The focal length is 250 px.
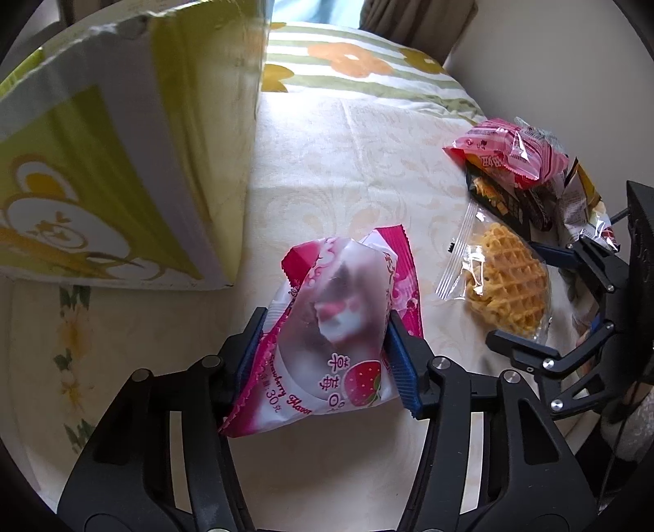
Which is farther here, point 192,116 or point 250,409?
point 250,409

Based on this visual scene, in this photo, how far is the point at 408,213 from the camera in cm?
17.8

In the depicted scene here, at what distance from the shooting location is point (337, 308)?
0.093 meters

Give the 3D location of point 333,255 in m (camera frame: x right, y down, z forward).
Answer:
(0.003, 0.002, 0.102)

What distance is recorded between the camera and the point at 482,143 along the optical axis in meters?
0.195

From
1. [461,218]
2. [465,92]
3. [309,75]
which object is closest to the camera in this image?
[461,218]

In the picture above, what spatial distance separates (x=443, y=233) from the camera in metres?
0.176

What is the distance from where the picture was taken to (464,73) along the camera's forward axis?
870 mm

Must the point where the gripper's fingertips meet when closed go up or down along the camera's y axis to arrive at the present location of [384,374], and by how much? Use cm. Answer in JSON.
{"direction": "down", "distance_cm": 1.8}

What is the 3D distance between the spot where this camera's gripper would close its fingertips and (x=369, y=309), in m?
0.040

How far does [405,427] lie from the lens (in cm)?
11.3

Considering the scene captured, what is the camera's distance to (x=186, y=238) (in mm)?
72

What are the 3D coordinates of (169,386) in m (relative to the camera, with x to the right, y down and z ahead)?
(-0.053, 0.046, 0.063)

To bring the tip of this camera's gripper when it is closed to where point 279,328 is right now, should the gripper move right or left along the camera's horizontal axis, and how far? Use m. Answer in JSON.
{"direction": "left", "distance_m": 0.018}

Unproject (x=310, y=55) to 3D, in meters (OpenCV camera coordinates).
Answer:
(-0.049, -0.610, 0.620)

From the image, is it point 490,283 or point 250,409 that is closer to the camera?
point 250,409

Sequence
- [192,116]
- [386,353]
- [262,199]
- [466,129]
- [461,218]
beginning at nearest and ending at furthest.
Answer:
[192,116], [386,353], [262,199], [461,218], [466,129]

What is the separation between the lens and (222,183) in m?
0.080

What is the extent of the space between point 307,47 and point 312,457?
0.956m

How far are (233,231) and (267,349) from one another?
57 mm

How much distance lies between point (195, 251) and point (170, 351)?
0.235 feet

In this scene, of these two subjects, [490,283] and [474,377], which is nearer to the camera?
[474,377]

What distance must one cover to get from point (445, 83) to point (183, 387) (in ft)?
3.459

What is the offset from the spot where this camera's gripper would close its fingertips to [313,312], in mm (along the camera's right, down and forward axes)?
(-4, -12, -39)

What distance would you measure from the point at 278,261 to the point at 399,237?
2.87 inches

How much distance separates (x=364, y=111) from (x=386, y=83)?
1.856 feet

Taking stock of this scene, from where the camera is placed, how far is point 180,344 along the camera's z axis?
11.2 cm
